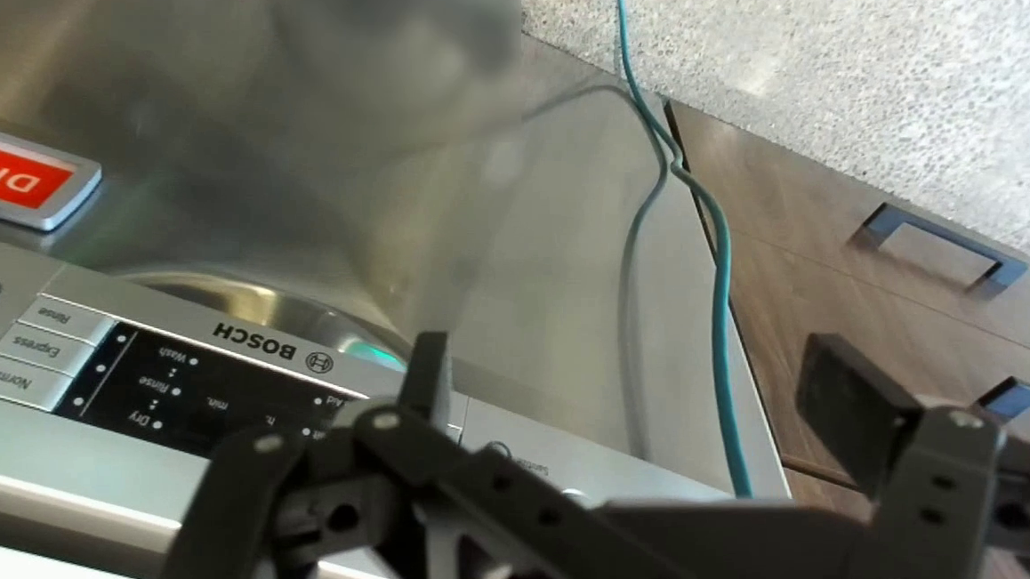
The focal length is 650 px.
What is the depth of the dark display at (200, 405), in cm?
27.1
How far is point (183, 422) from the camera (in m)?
0.250
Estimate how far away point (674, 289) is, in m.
0.497
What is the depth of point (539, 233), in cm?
48.2
